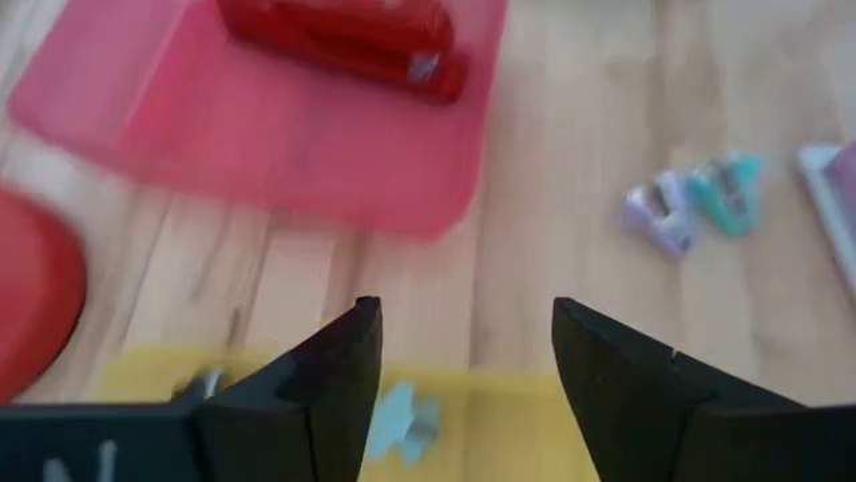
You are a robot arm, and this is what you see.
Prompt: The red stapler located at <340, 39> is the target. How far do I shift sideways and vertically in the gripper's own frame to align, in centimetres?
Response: Aligning the claw with the red stapler located at <340, 39> in the gripper's own frame takes 7.3 cm to the left and 8.7 cm up.

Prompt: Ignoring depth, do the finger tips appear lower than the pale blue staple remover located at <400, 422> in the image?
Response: Nope.

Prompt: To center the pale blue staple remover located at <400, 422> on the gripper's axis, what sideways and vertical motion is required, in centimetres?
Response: Shift 2.5 cm to the left and 9.0 cm down.

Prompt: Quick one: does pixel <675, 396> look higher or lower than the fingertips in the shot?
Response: In the shot, pixel <675, 396> appears lower than the fingertips.

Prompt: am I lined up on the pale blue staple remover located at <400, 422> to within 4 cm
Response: Nope

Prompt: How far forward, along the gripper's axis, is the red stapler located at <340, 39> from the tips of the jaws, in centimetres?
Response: 23.0 cm ahead.

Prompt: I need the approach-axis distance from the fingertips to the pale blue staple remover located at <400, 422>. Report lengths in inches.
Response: Approx. 2.5 in.

